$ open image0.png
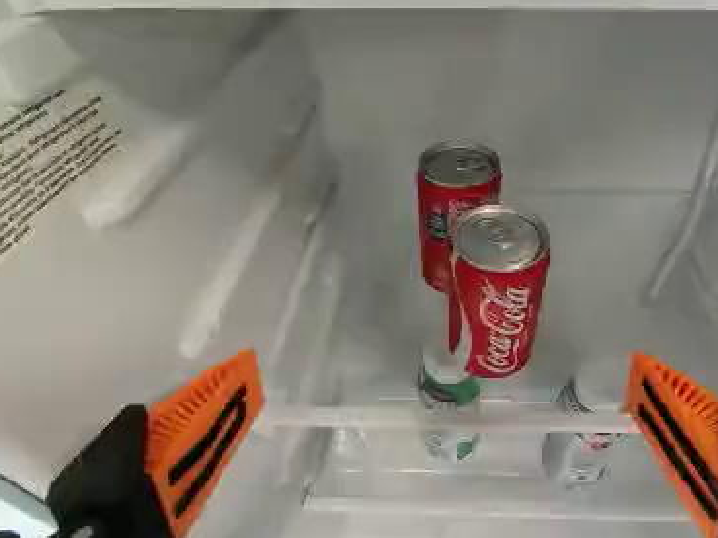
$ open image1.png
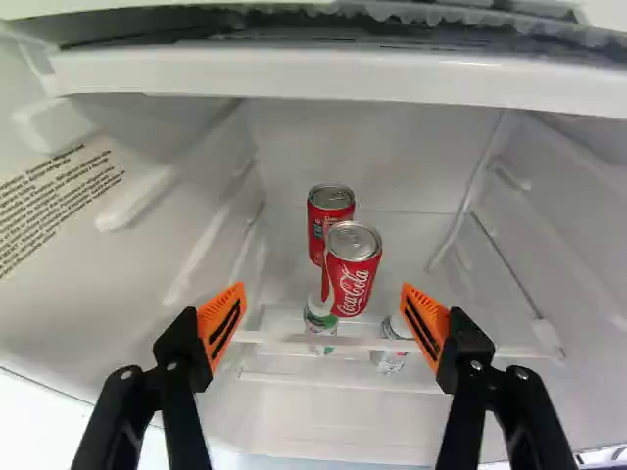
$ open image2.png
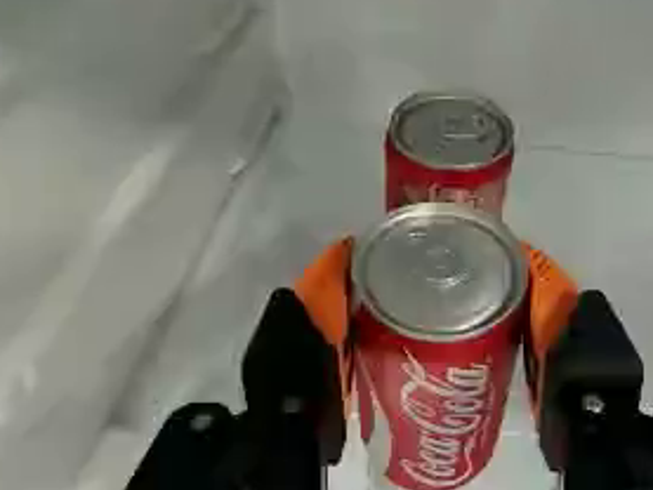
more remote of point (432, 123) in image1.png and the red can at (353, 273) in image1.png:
point (432, 123) in image1.png
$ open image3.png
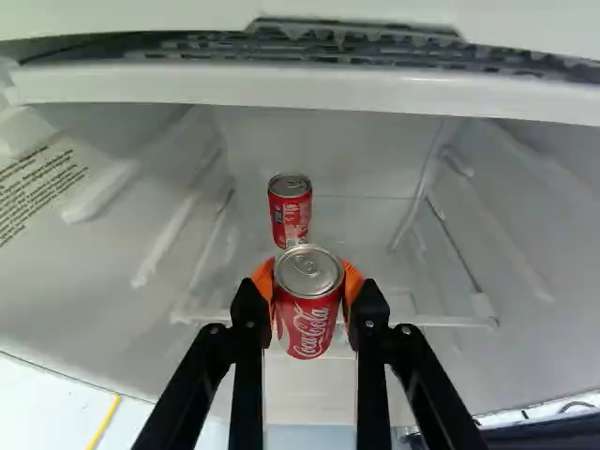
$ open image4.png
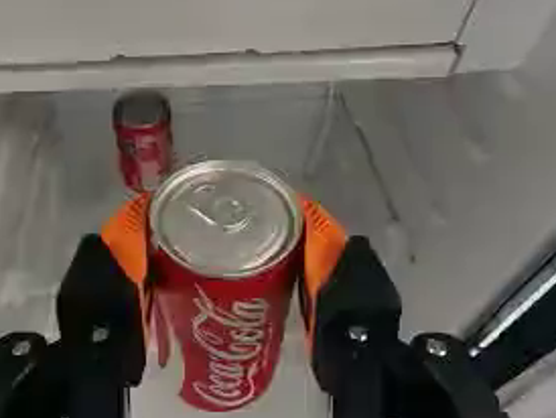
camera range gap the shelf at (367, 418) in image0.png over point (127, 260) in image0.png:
84 millimeters
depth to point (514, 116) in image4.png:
339 millimeters
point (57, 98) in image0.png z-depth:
177 millimeters
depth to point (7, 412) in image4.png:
109 millimeters
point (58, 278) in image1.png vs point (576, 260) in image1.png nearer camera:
point (58, 278) in image1.png
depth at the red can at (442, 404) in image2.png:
153 millimeters
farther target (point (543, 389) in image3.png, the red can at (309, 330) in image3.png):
point (543, 389) in image3.png
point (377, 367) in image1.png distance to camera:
387 millimeters
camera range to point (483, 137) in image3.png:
300 millimeters
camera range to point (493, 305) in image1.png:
351 millimeters
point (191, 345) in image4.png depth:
172 millimeters
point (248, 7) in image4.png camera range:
244 millimeters
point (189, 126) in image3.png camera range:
282 millimeters
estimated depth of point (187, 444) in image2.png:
130 millimeters
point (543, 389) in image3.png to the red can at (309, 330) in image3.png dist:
252 millimeters
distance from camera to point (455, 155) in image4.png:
410 millimeters
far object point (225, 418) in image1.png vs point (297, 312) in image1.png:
point (297, 312) in image1.png
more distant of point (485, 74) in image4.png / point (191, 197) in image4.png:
point (485, 74) in image4.png
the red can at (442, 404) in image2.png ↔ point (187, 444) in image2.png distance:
63 millimeters
